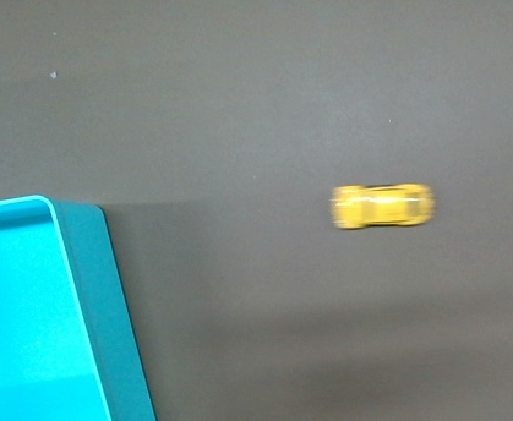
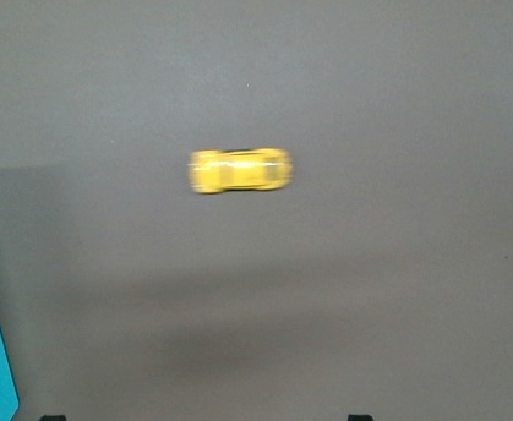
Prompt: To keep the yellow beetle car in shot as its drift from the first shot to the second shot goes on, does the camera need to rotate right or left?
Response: left

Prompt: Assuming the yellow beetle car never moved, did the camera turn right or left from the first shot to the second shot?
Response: right

